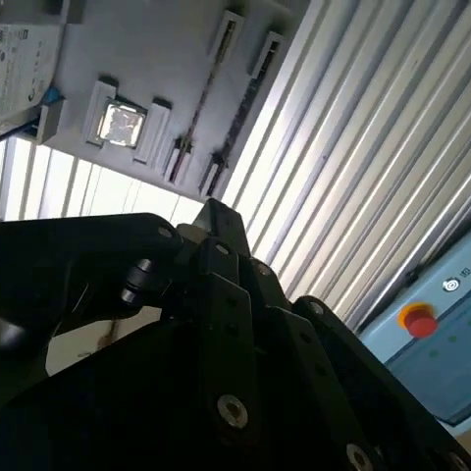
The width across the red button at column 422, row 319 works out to 2.8 centimeters.
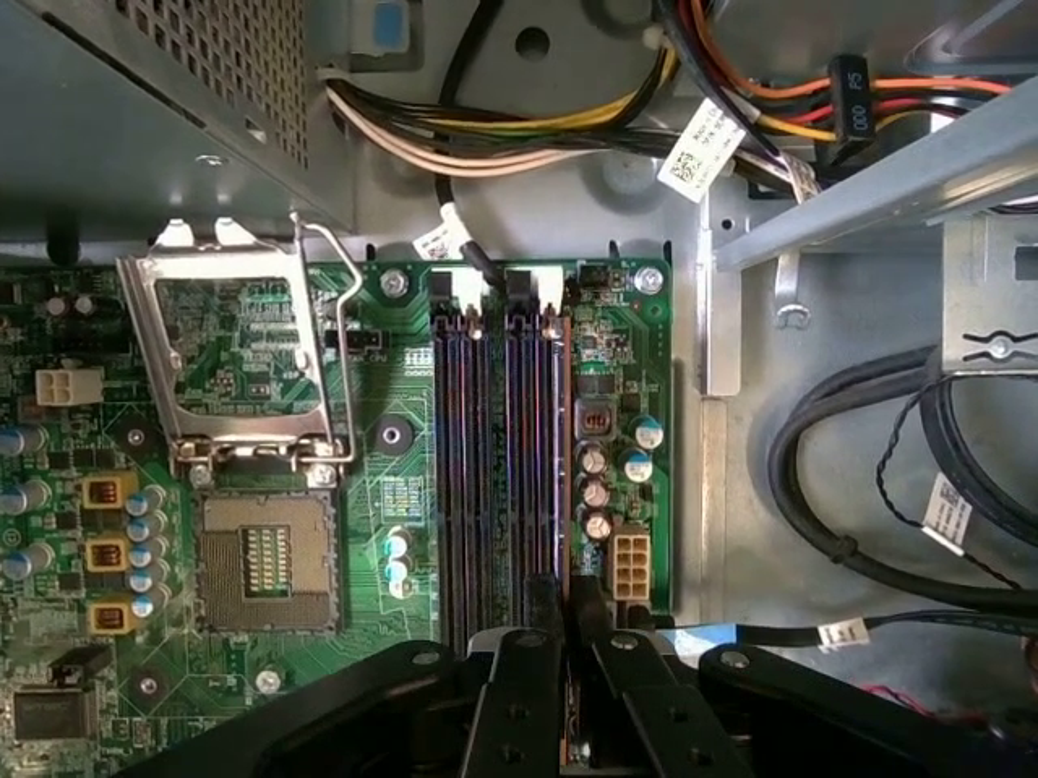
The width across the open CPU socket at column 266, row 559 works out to 3.9 centimeters.
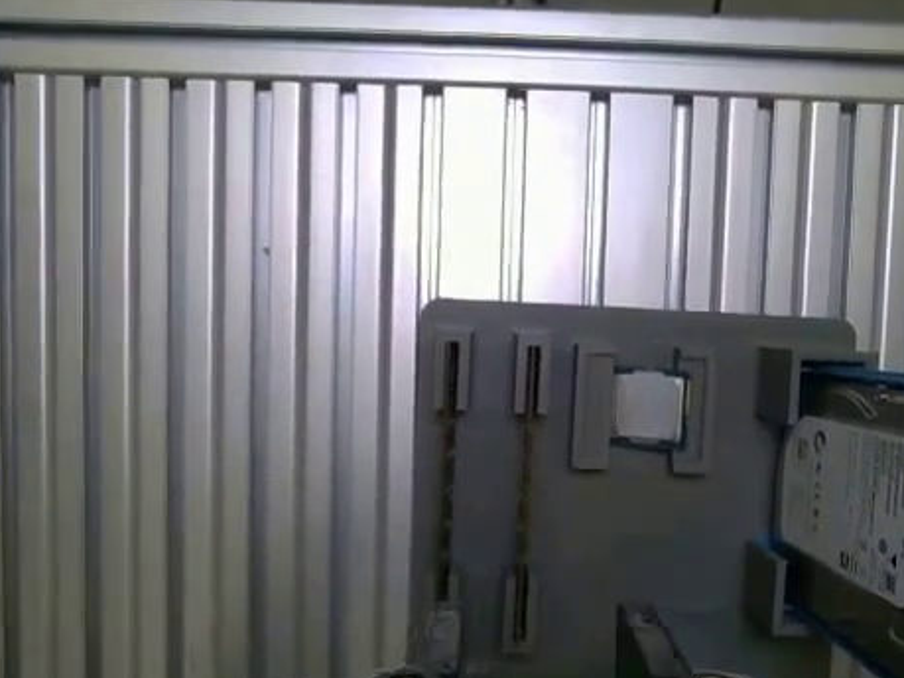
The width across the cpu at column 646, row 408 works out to 3.1 centimeters.
